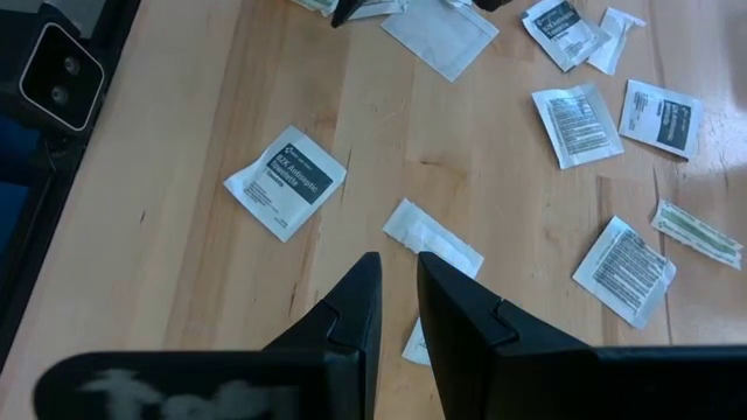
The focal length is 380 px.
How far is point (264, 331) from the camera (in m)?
0.203
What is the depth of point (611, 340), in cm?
22.5
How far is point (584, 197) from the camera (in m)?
0.249
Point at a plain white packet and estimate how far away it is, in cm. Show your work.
Location: (434, 238)
Opposite edges: (392, 212), (475, 275)
Span in the image = √((475 − 392)² + (275 − 212)²) = 104 px
Real span ≈ 6.2 cm
Distance = focal length × real span / span in the image = 380 × 6.2 / 104 = 22.7 cm
